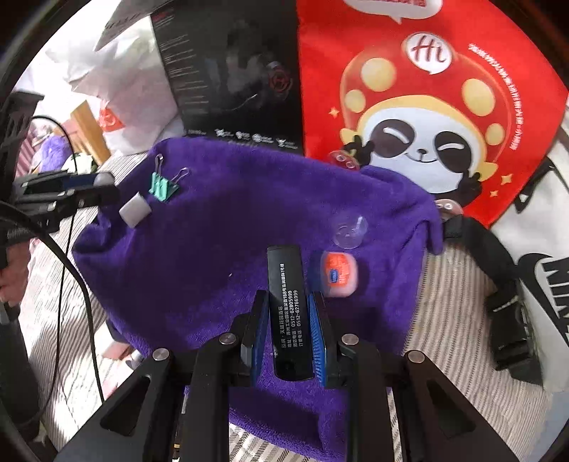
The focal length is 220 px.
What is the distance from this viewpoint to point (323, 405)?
0.382 ft

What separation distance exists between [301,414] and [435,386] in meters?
0.105

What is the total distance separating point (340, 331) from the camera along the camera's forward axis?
82mm

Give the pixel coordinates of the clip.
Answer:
(163, 186)

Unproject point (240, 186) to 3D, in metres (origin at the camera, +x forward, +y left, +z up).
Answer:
(0.224, 0.052, 0.059)

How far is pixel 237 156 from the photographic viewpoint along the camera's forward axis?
219 mm

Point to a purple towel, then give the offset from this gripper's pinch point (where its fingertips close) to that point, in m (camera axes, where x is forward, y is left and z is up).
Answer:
(221, 248), offset (0.059, 0.062, 0.030)

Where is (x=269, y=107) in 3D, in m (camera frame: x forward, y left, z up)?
(0.207, 0.021, 0.147)

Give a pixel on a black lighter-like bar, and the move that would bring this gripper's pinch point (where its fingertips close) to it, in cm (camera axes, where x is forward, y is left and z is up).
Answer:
(287, 306), offset (-1.3, 0.2, 0.1)

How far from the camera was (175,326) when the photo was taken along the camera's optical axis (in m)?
0.154

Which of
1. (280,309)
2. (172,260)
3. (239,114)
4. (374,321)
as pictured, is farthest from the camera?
(239,114)

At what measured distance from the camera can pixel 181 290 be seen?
170 millimetres

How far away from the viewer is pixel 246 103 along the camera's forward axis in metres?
0.213

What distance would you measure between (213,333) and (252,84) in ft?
0.798

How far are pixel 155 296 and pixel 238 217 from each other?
0.110m

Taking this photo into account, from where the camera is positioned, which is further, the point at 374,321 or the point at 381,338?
the point at 374,321

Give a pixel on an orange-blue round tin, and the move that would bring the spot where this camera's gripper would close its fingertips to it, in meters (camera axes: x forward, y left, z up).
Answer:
(338, 272), offset (0.020, -0.033, 0.015)

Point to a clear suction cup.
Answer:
(349, 231)

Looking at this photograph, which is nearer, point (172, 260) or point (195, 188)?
point (172, 260)

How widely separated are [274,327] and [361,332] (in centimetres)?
6.9

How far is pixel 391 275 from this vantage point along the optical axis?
157 millimetres

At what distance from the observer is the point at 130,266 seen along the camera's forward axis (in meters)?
0.185
